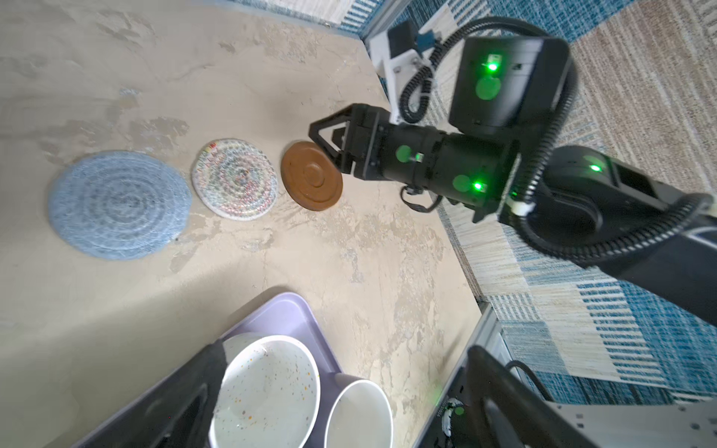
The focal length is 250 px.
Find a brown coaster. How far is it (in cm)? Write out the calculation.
Location: (312, 179)
Endpoints: (287, 150), (332, 204)
Span in the image = sqrt((332 - 287)**2 + (204 - 150)**2) = 70 px
Actual span ~ 10.5 cm
Distance from the camera = focal length * actual span / span in the image = 250 * 10.5 / 70 = 37.5 cm
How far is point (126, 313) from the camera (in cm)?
23.2
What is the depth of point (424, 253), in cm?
53.9
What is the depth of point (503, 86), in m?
0.174
